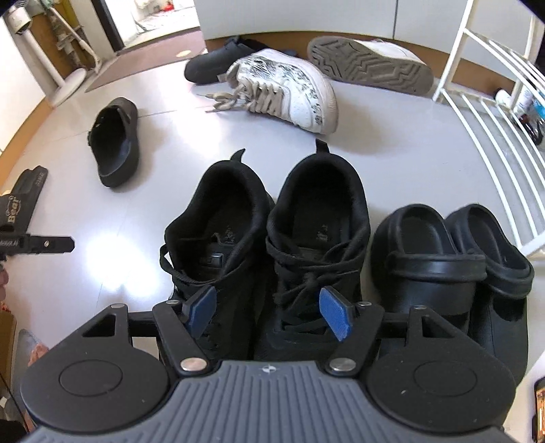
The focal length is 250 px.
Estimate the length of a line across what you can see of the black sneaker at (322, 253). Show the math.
Physical span ≈ 8.0 cm
Endpoints: (267, 248), (364, 257)
Apparent span = sqrt((364 - 267)^2 + (257 - 248)^2) = 97 px
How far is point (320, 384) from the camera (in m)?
0.051
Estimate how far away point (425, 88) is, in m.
0.438
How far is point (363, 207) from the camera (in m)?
0.240
